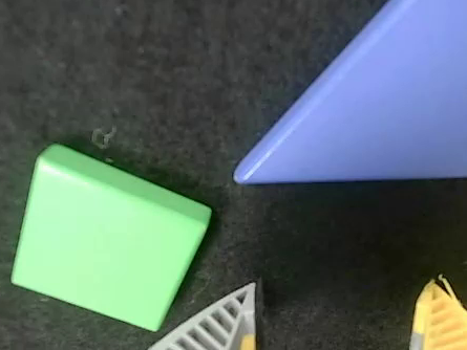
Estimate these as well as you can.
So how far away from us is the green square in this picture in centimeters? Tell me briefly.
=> It's 10.2 centimeters away.
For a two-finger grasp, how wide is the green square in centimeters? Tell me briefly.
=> Roughly 3.5 centimeters.
